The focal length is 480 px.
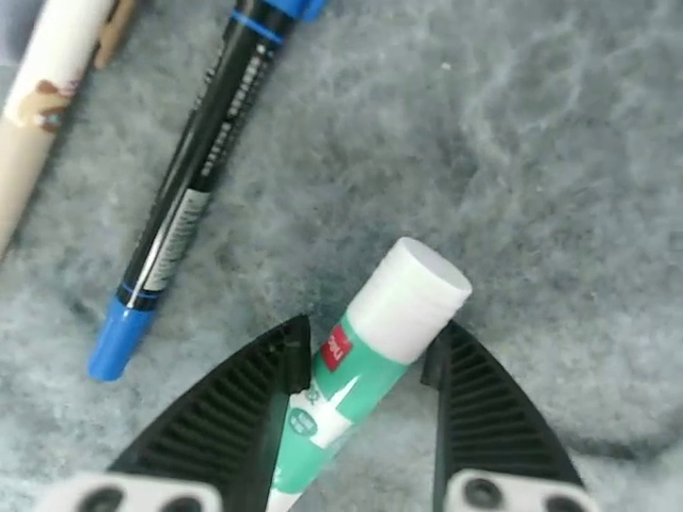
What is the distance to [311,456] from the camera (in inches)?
5.15

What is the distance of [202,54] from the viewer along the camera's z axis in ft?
0.369

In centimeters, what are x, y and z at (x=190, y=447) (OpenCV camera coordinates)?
(-3.0, 3.5, 9.0)

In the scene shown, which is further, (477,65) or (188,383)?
(188,383)

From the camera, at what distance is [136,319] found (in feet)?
0.415

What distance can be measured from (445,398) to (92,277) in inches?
3.92

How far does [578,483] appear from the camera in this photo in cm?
8.2

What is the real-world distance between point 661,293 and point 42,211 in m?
0.160

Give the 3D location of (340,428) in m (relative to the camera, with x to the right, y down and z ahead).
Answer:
(-0.003, 0.045, 0.127)

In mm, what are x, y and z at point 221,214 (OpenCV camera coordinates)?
(-34, -11, 124)

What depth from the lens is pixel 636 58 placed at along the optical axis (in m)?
0.104

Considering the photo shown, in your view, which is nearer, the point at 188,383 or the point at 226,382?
the point at 226,382

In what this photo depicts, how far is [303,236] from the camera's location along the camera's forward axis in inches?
4.88

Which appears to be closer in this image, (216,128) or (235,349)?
(216,128)

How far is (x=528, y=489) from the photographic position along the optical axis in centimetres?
7.7

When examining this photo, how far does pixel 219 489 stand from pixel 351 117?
8.2 centimetres

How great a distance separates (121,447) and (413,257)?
0.371 ft

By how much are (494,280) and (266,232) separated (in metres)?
0.060

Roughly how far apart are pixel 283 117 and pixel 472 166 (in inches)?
1.83

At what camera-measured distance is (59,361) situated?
0.143 m

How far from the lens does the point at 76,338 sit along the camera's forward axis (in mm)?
140
